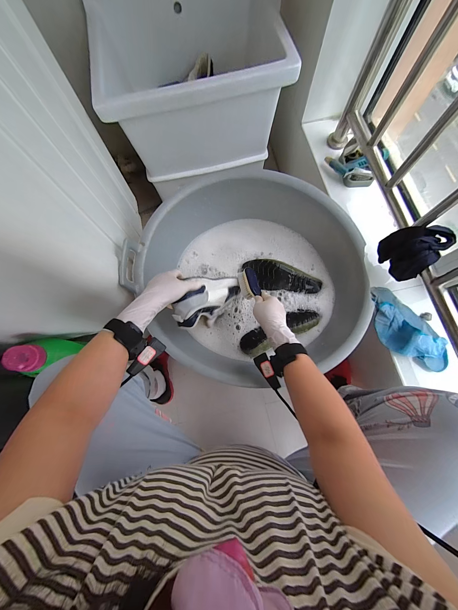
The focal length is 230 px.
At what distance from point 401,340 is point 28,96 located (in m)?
0.812

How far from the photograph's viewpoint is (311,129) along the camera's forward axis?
715 mm

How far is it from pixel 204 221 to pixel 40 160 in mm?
398

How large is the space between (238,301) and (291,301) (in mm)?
149

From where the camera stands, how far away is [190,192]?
58.4 cm

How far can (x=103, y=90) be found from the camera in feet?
1.709

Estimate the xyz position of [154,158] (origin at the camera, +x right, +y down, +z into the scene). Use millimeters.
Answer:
(-232, -454, 702)

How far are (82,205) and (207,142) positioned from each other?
1.610 feet

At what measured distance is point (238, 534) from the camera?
0.707 ft

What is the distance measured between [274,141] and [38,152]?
91.2cm

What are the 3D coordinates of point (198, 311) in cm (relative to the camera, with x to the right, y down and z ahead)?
(-6.5, 1.3, 48.9)

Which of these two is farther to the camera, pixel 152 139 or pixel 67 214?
pixel 152 139

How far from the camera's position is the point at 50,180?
0.337 metres

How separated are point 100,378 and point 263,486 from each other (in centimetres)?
24.5

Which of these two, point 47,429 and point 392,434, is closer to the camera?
point 47,429

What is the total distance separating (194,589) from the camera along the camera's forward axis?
0.131 metres

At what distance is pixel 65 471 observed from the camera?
0.785 ft

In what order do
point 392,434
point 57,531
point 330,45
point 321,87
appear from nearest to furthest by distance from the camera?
point 57,531 < point 392,434 < point 330,45 < point 321,87

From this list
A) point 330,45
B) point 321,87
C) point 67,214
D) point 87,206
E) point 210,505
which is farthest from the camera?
point 321,87

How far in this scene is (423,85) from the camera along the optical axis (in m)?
0.730

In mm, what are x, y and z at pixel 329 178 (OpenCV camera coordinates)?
(293, -368, 656)

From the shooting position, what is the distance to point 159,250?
0.602 meters

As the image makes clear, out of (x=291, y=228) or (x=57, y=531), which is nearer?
(x=57, y=531)
